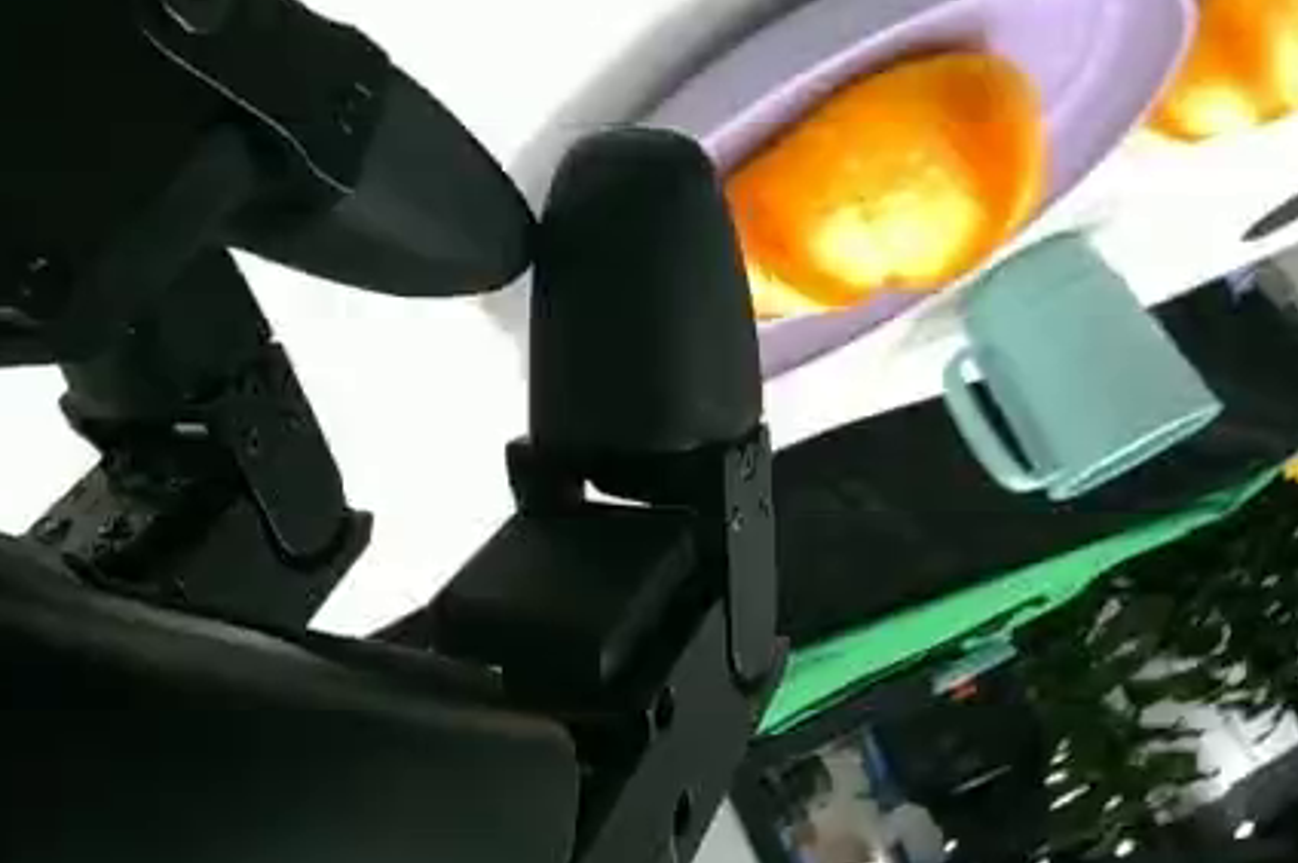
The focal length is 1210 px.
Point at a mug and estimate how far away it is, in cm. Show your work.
Location: (1088, 381)
Edges: (968, 442), (1149, 312)
Span in the image = sqrt((1149 - 968)**2 + (442 - 312)**2) = 223 px
Physical span ~ 9.3 cm
Depth = focal length * physical span / span in the image = 1210 * 9.3 / 223 = 50.5 cm
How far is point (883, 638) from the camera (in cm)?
100.4
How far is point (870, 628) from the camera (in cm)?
97.2
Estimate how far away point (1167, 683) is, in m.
4.027
